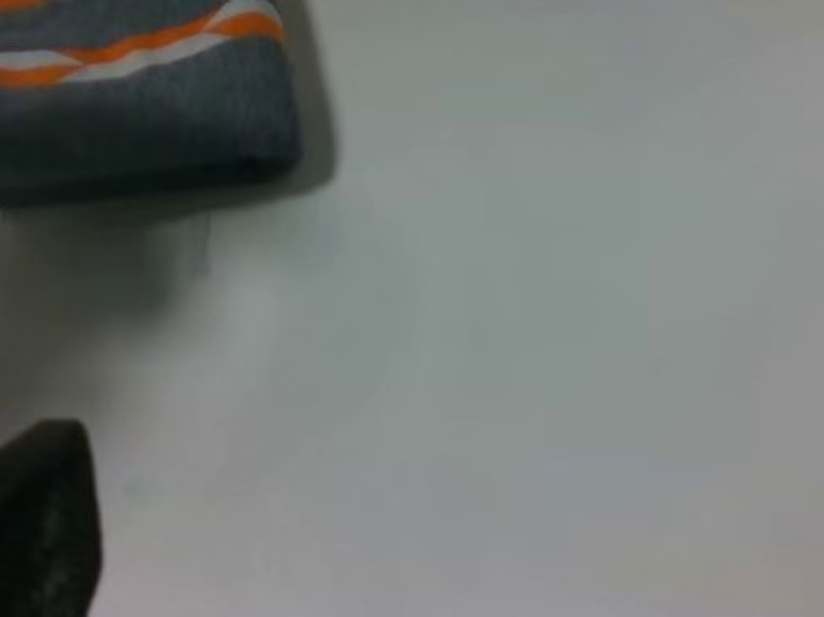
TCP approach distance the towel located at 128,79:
0.393 meters.
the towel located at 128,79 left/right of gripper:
Left.
